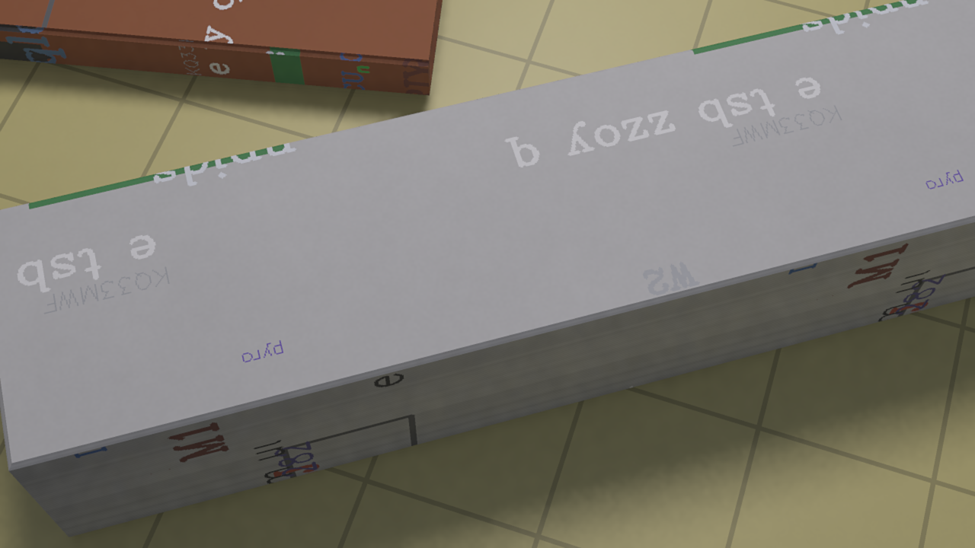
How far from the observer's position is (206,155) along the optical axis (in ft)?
0.91

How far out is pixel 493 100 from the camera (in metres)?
0.24

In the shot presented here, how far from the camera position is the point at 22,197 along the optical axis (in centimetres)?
27.4

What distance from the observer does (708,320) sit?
237 mm

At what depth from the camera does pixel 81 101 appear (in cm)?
28.4

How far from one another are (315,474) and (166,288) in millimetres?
47

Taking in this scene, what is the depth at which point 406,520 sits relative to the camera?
0.24 meters

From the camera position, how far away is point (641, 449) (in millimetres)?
251

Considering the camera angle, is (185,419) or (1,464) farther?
(1,464)

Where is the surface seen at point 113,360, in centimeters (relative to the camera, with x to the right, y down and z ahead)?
(-5.9, 1.4, 21.8)

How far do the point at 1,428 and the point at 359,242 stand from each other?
0.259 ft

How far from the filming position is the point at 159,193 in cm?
23.2

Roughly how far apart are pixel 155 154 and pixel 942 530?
167mm

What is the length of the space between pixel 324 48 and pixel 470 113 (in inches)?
1.97

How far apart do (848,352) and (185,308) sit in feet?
0.41

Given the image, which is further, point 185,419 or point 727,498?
point 727,498

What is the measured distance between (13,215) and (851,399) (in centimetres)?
15.3

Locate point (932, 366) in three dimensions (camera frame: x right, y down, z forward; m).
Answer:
(0.084, 0.017, 0.259)

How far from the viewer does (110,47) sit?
0.919 ft

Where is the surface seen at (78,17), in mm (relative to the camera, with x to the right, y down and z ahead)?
(-83, -52, 279)
